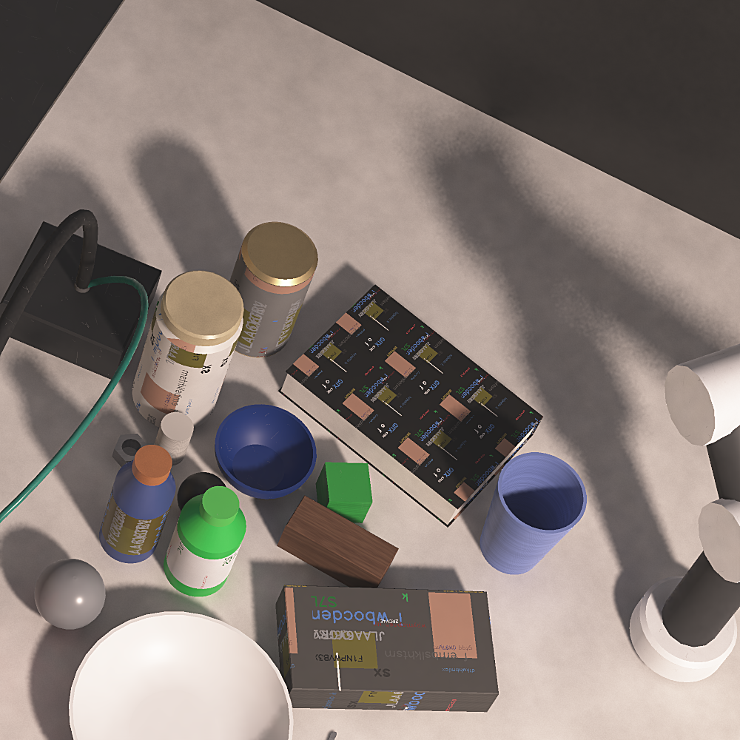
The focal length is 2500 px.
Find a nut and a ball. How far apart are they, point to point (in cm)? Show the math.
Nut: at (125, 442), depth: about 210.9 cm
Ball: at (69, 593), depth: about 197.2 cm
Offset across the image: about 11.9 cm
Depth offset = 210.9 - 197.2 = 13.7 cm
Total distance = sqrt(offset across the image^2 + depth offset^2) = sqrt(11.9^2 + 13.7^2) = 18.1 cm
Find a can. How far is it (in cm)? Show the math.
Pixel: (272, 285)
Edge pixels: (231, 277), (303, 301)
Size in the image = sqrt((303 - 231)^2 + (301 - 277)^2) = 76 px
True size: about 6.4 cm
Depth = focal length * true size / size in the image = 2500 * 6.4 / 76 = 210.5 cm
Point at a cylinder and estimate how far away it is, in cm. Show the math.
Pixel: (175, 435)
Edge pixels: (157, 432), (188, 443)
Size in the image = sqrt((188 - 157)^2 + (443 - 432)^2) = 33 px
True size: about 2.7 cm
Depth = focal length * true size / size in the image = 2500 * 2.7 / 33 = 204.5 cm
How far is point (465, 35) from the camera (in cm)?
233.7
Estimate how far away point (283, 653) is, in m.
2.032
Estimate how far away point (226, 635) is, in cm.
200.9
